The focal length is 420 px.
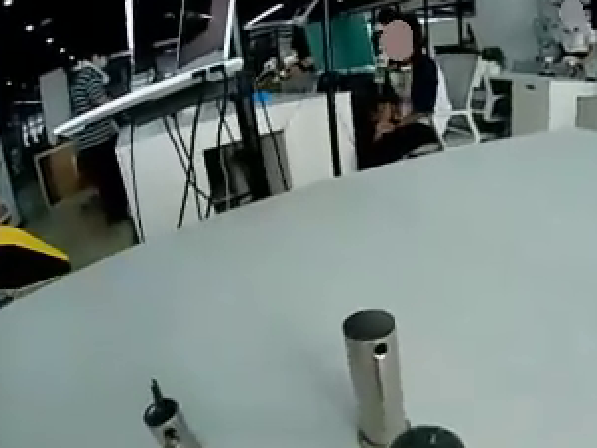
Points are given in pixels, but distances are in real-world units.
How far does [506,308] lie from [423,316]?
55 mm

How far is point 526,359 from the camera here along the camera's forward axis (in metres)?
0.192

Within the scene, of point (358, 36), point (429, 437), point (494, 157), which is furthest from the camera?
point (358, 36)

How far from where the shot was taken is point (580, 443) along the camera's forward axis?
0.437 feet

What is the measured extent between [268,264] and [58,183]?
4629mm

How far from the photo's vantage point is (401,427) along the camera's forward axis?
6.21 inches

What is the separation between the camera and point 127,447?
18.9cm

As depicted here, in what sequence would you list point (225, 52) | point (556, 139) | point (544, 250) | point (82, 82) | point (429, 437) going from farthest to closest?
point (82, 82)
point (556, 139)
point (225, 52)
point (544, 250)
point (429, 437)

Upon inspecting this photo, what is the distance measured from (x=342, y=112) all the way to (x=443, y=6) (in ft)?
14.453

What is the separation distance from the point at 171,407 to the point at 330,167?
6.426 ft

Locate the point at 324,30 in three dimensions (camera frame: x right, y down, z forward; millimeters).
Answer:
(64, -790, 1588)

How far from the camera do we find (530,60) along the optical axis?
467.6 centimetres

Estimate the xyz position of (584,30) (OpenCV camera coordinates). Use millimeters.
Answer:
(2728, -2158, 3260)

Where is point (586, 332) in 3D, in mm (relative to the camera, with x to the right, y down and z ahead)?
(167, 61, 198)

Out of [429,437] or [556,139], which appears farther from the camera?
[556,139]

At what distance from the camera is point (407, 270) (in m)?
0.308

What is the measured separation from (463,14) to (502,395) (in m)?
6.280

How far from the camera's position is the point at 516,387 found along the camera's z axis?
0.575ft

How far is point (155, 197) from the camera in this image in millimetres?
1930

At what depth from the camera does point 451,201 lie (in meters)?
0.429

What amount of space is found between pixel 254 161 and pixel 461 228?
499 millimetres

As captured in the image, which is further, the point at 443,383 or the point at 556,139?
the point at 556,139

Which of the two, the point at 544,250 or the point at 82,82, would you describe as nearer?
the point at 544,250
